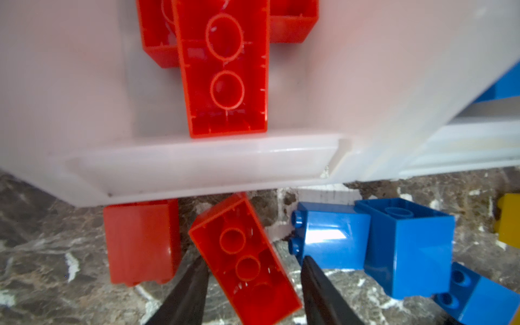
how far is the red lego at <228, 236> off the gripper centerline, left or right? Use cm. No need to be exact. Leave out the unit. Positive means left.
1

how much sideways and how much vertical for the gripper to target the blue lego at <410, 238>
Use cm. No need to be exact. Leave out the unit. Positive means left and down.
-8, -2

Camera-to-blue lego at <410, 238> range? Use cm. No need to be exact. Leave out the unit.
9

